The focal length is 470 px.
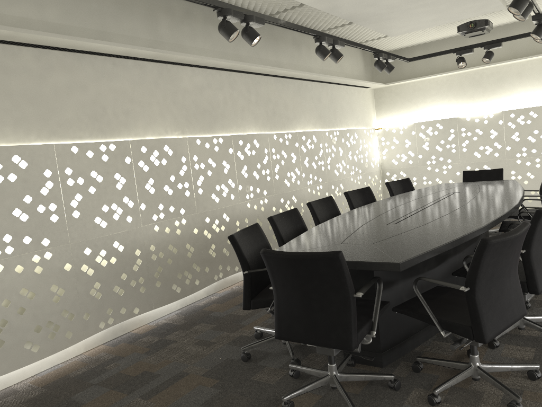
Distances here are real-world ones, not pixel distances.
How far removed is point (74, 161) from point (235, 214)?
1.67 m

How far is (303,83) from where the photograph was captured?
5676mm

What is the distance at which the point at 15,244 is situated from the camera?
2802mm

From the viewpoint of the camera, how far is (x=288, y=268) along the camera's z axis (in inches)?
82.6

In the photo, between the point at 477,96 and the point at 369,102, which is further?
the point at 369,102

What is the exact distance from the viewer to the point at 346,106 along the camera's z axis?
6613 millimetres

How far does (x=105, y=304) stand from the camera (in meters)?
3.28

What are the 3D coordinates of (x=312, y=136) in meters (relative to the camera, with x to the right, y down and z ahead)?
(0.50, -0.81, 5.65)

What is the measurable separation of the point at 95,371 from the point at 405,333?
1861 mm

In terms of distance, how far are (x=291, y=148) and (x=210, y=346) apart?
9.23 feet

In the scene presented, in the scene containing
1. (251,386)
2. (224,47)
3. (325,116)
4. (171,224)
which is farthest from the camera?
(325,116)

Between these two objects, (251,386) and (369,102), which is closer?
(251,386)

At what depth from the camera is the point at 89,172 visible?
3215 millimetres

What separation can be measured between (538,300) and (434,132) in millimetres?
4067

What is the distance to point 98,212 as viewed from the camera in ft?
10.6

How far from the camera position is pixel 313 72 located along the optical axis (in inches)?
231

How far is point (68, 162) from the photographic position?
309 cm

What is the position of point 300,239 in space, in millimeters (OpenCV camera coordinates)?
(177, 219, 2832)

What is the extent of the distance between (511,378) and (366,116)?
17.6ft

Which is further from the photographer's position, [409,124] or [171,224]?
[409,124]

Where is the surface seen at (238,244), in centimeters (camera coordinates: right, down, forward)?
(-18, 23, 269)

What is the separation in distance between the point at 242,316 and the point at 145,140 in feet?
5.02

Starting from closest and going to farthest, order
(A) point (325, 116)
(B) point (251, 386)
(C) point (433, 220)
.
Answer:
1. (B) point (251, 386)
2. (C) point (433, 220)
3. (A) point (325, 116)
